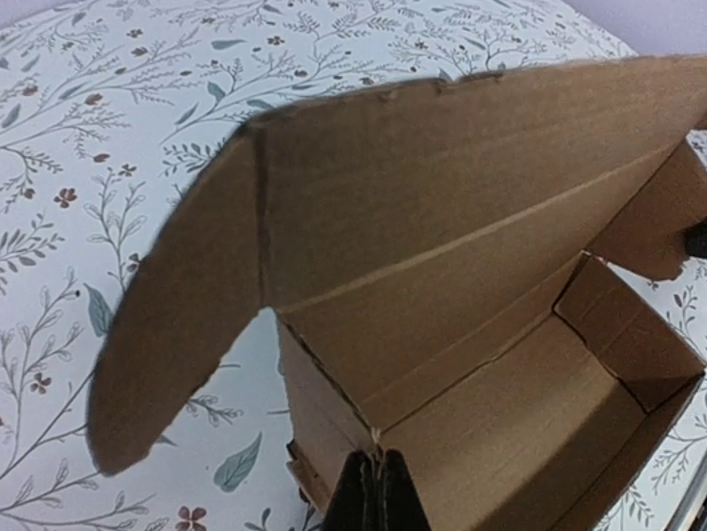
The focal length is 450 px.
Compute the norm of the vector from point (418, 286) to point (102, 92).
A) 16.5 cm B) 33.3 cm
B
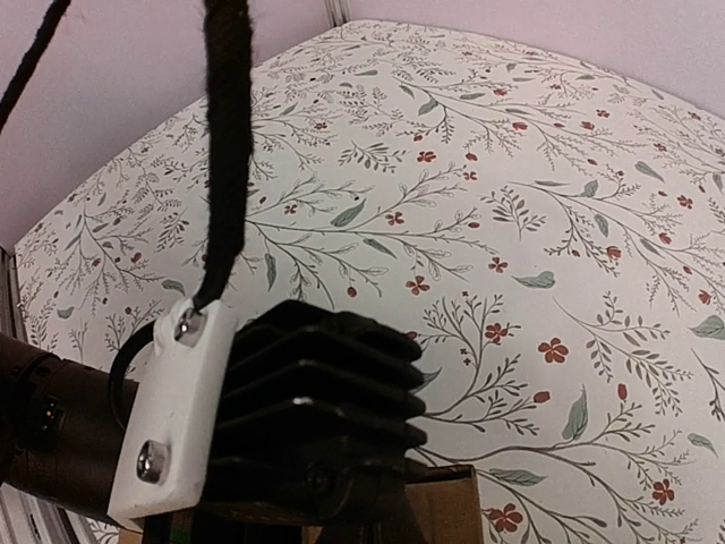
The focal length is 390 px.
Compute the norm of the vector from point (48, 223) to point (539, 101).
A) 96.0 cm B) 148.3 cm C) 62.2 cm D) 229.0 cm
C
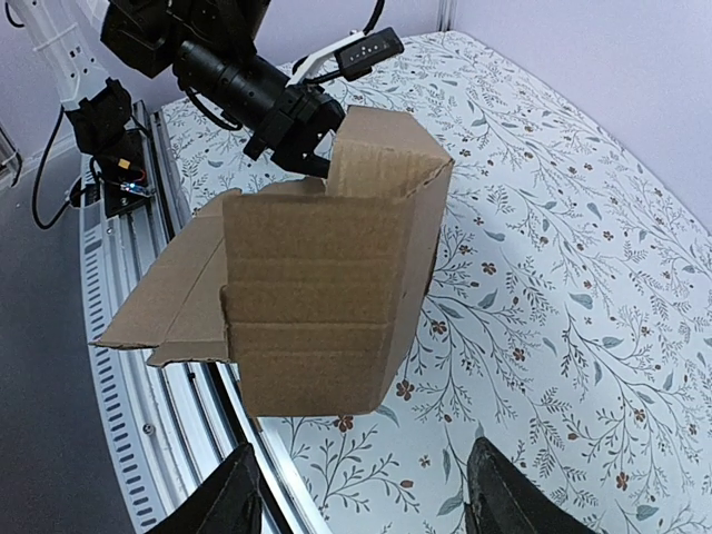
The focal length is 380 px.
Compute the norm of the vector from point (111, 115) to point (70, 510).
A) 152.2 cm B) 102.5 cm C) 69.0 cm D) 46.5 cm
D
